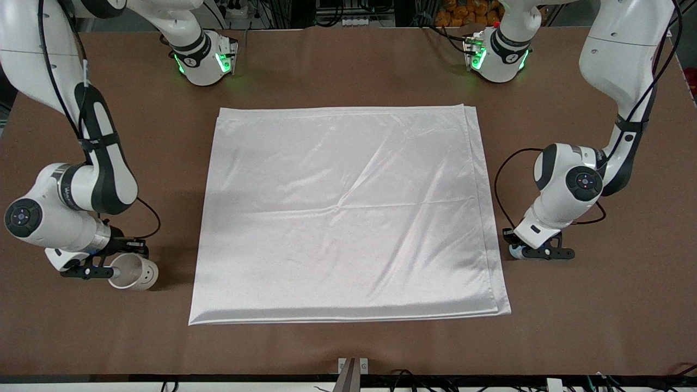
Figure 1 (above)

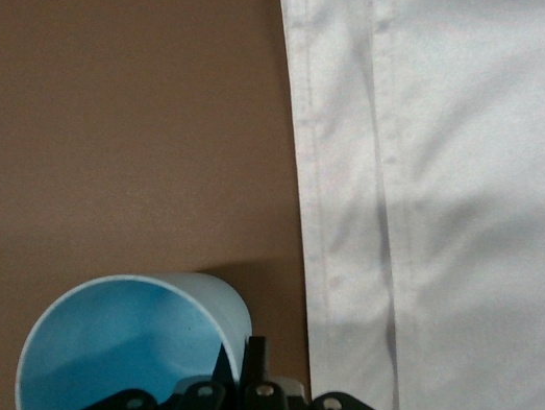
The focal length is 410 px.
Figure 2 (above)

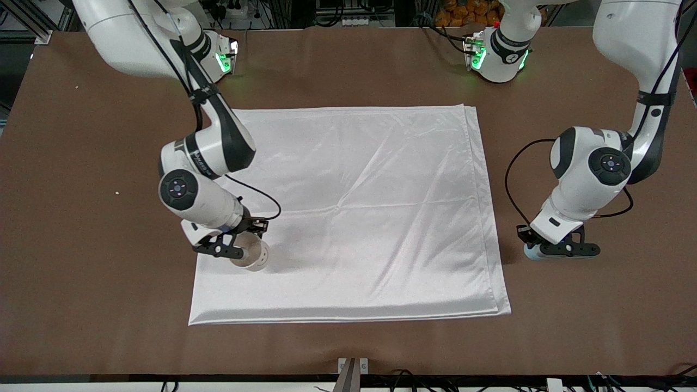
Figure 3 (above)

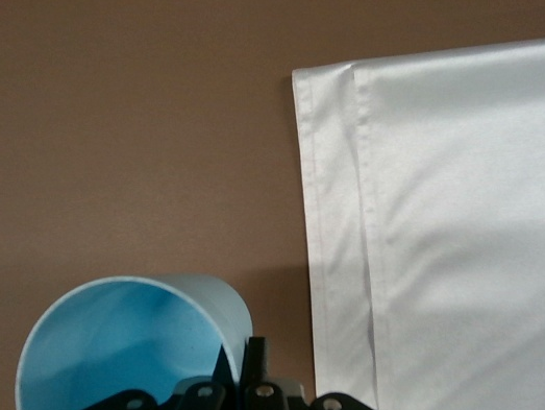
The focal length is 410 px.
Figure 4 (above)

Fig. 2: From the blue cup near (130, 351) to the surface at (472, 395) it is 171mm.
